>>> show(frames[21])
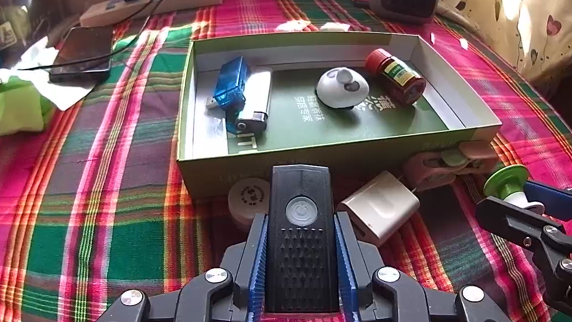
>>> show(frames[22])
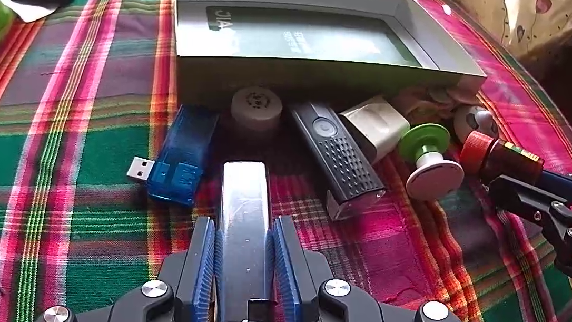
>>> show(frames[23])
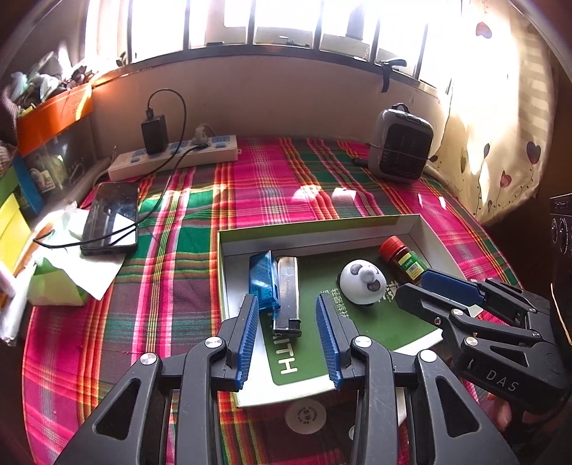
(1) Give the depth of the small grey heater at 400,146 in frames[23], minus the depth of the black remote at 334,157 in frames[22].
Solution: 17 cm.
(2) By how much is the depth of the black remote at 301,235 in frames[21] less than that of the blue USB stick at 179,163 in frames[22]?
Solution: 4 cm.
